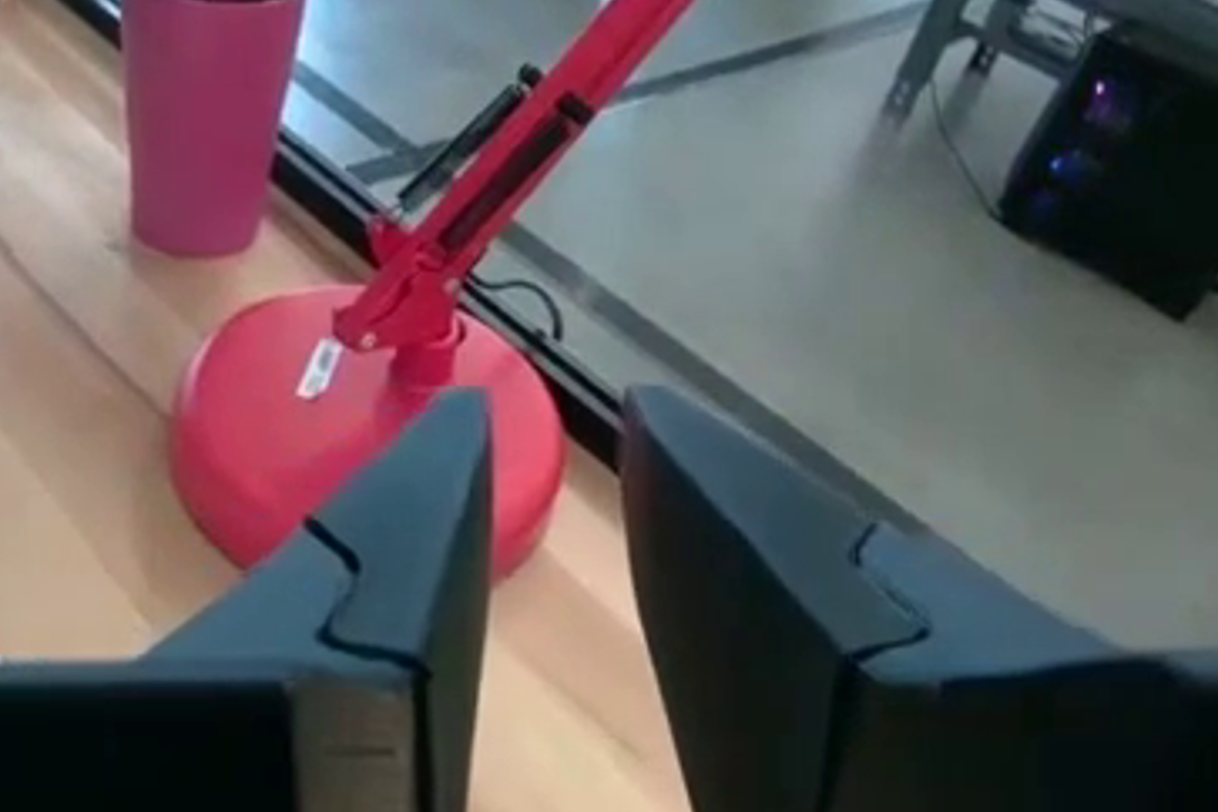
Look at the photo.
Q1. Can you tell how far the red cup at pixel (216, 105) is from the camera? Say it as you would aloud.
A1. forty-five centimetres

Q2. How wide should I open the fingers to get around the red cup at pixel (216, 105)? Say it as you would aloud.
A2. seven centimetres

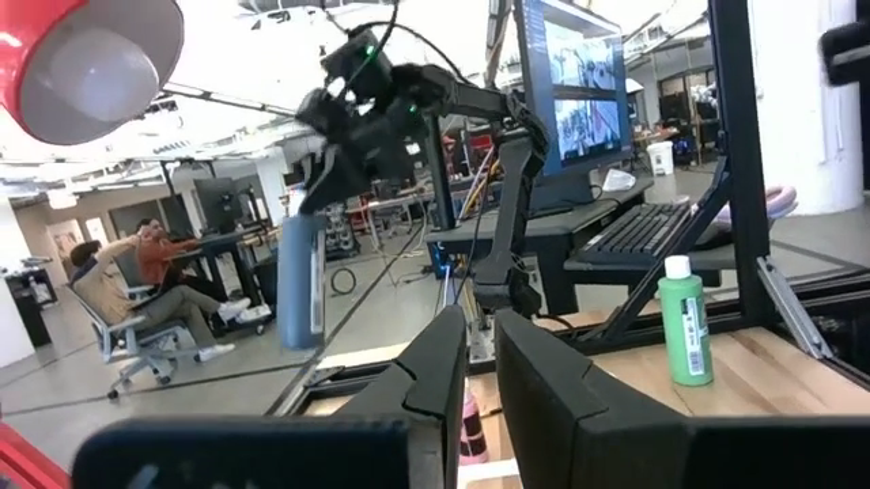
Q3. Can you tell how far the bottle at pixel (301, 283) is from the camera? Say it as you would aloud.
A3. forty-four centimetres

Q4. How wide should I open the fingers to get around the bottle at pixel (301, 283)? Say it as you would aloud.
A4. five centimetres

